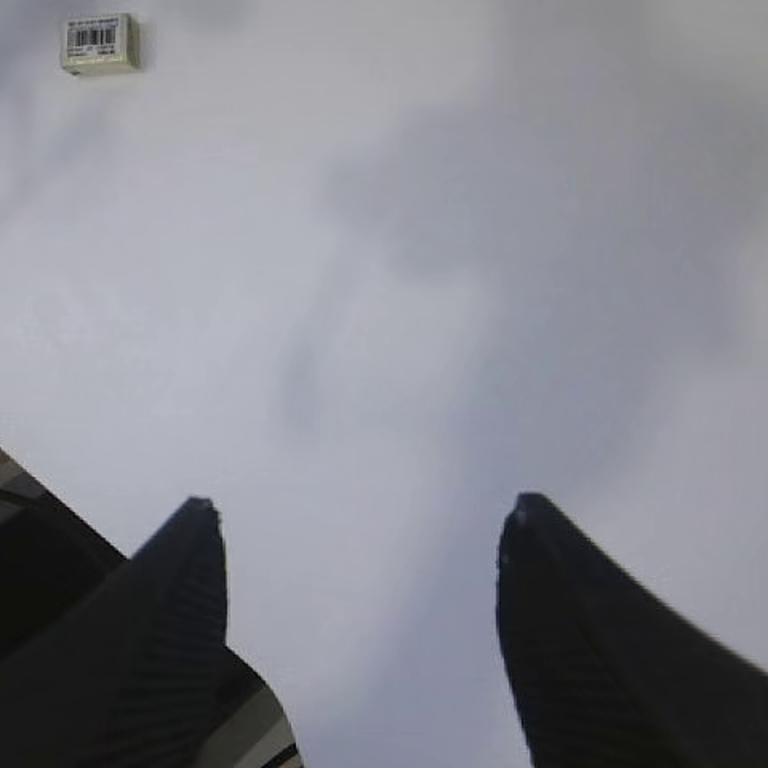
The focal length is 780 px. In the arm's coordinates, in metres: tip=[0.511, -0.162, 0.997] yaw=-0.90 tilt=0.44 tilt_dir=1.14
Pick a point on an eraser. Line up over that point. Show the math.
Eraser: pixel (100, 42)
Where the gripper would land: (452, 395)
Gap right in the image ≈ -0.154 m
Gap up in the image ≈ 0.154 m
Image right, in the arm's axes = (cos(yaw), sin(yaw)) = (cos(-0.90), sin(-0.90)) = (0.622, -0.783)
Image up, in the arm's axes = (-sin(yaw), cos(yaw)) = (0.783, 0.622)
Move = gap right · image right + gap up · image up = -0.154 · (0.622, -0.783) + 0.154 · (0.783, 0.622) = (0.025, 0.216) m
New position = tip + move = (0.511, -0.162) + (0.025, 0.216) = (0.536, 0.054) m
Length of the move = √(0.025² + 0.216²) = 0.217 m
Lined up already (within 0.02 m)? 0.217 ≥ 0.02, so no
